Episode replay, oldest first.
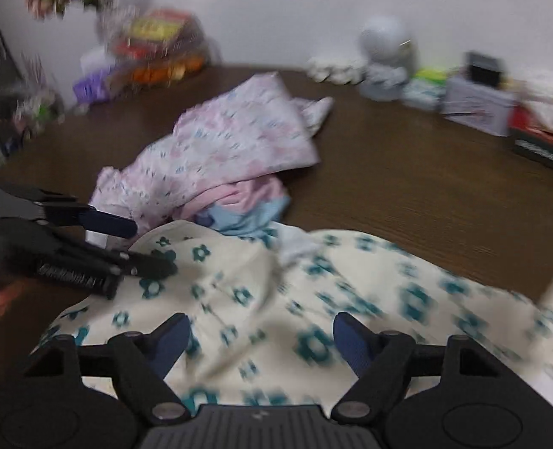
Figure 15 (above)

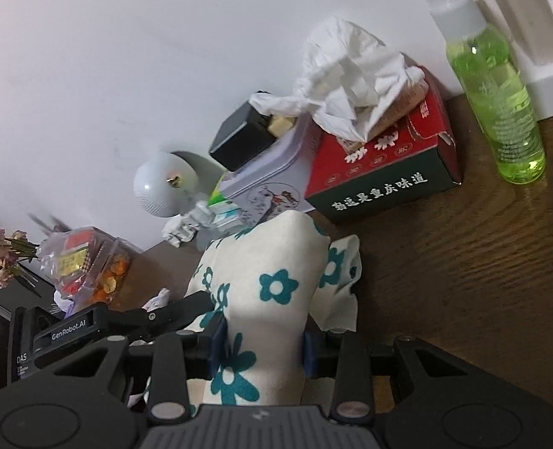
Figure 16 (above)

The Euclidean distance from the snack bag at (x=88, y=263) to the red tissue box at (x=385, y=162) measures 72.9 cm.
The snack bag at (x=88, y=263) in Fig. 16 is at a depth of 66.8 cm.
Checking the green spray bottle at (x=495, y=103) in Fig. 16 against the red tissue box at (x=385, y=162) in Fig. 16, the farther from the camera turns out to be the red tissue box.
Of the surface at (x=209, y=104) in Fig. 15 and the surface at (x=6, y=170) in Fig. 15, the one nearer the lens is the surface at (x=209, y=104) in Fig. 15.
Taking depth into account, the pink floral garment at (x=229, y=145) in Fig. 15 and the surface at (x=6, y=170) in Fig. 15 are 68.3 cm apart.
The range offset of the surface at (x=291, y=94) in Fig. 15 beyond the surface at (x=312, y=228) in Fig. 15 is 20.3 cm.
